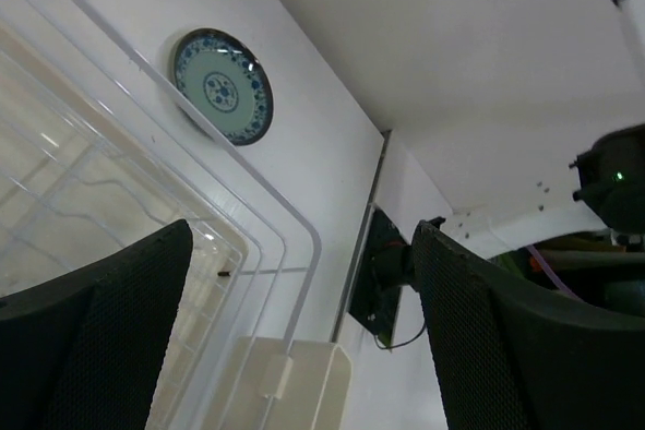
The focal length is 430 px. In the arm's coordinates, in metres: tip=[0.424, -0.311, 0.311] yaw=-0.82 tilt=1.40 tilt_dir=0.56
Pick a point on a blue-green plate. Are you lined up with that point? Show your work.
Blue-green plate: pixel (218, 74)
Spot straight below the gripper: (32, 306)
Gap right in the image ≈ 0.131 m
Gap up in the image ≈ 0.294 m
Image right, in the arm's axes = (cos(yaw), sin(yaw)) = (cos(-0.82), sin(-0.82)) = (0.682, -0.731)
Image up, in the arm's axes = (-sin(yaw), cos(yaw)) = (0.731, 0.682)
Move = gap right × image right + gap up × image up = 0.131 × (0.682, -0.731) + 0.294 × (0.731, 0.682) = (0.304, 0.105) m
Target = tip + move = (0.424, -0.311) + (0.304, 0.105) = (0.728, -0.206) m
Length of the move = √(0.304² + 0.105²) = 0.322 m
Lined up (within 0.02 m)? 0.322 ≥ 0.02, so no
